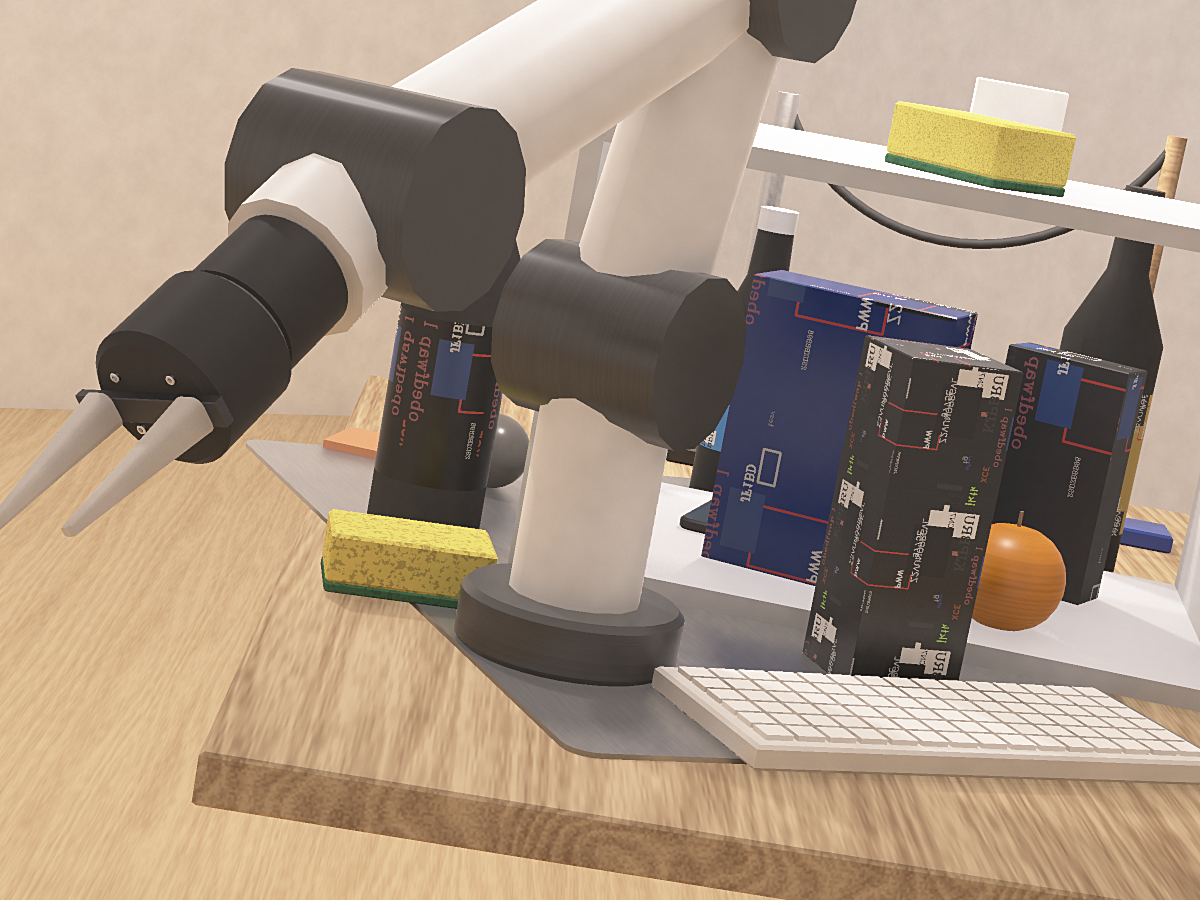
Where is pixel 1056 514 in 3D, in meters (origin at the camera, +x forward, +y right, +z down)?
(1.727, 0.320, 0.045)

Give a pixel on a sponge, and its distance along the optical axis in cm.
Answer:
(400, 558), 146.5 cm

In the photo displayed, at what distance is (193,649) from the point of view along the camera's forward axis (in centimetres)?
347.6

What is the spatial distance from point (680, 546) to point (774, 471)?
0.09 m

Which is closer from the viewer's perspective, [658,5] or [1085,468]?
[658,5]

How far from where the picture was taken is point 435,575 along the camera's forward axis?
4.824ft

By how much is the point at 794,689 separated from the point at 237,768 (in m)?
0.35

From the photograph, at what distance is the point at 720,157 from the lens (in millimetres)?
1366

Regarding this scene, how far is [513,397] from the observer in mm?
1403

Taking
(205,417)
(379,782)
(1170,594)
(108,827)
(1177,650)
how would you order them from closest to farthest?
1. (205,417)
2. (379,782)
3. (1177,650)
4. (1170,594)
5. (108,827)

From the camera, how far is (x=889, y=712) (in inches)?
53.52

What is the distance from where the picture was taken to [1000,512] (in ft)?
5.74

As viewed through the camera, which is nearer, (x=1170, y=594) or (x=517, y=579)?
(x=517, y=579)

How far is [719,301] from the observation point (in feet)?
4.48

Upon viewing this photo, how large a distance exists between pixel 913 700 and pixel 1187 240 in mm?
343

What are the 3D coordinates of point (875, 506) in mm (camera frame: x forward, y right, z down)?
(1444, 161, 33)

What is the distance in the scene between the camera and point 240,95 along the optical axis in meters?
4.97

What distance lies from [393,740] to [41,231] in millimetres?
3715
